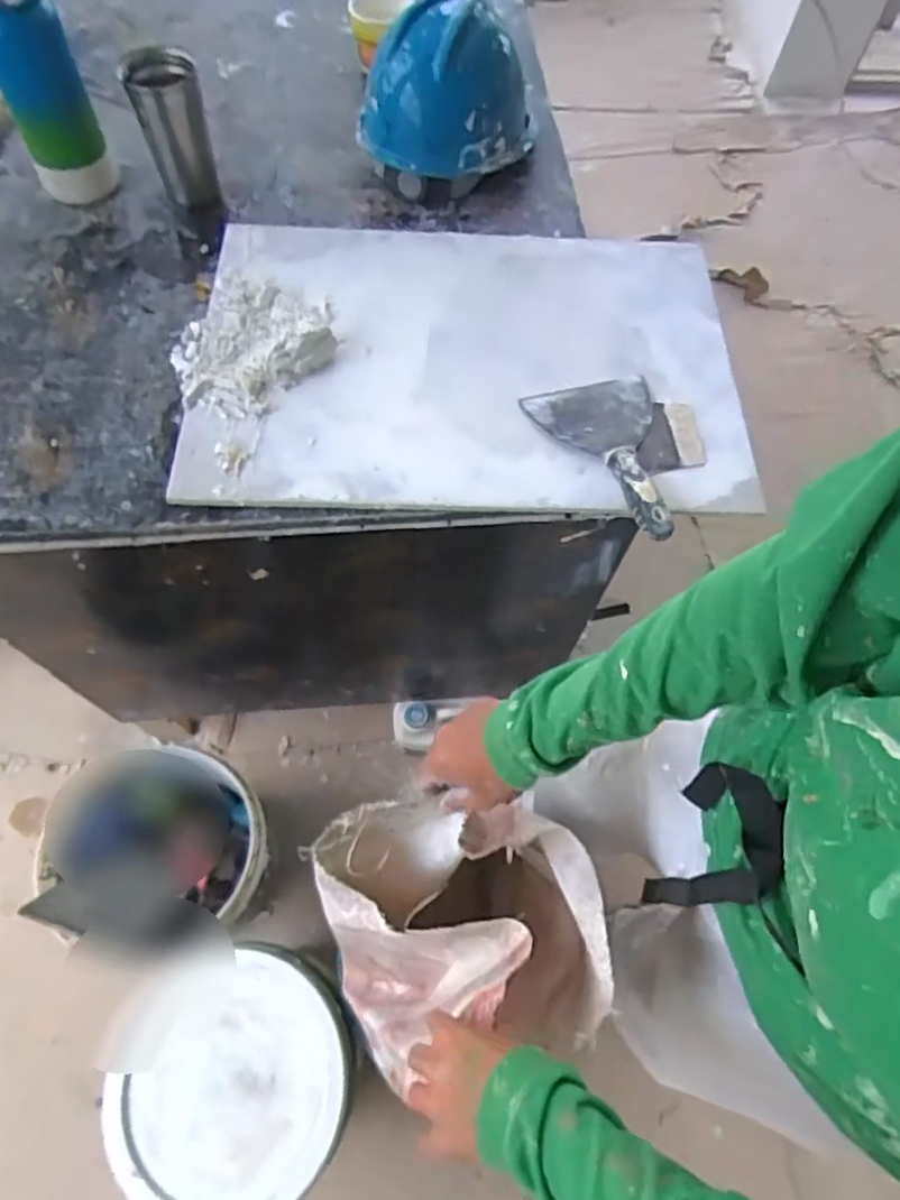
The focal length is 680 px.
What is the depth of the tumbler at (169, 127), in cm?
83.0
